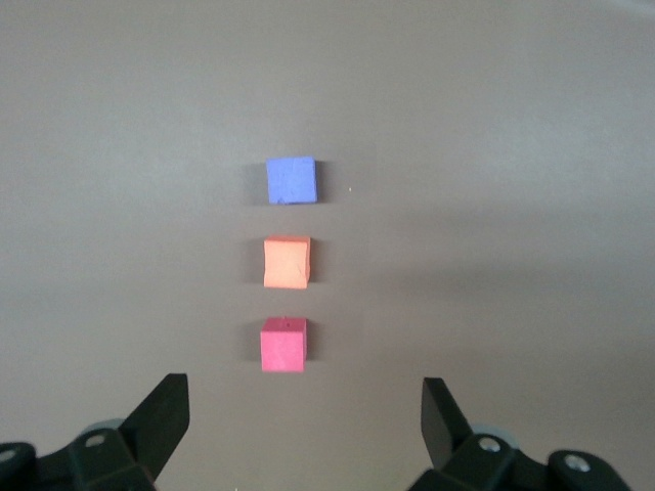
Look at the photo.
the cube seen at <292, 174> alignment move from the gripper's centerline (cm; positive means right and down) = (-4.1, -12.9)
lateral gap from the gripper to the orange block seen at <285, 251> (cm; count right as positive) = -5.2
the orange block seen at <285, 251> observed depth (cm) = 54.1
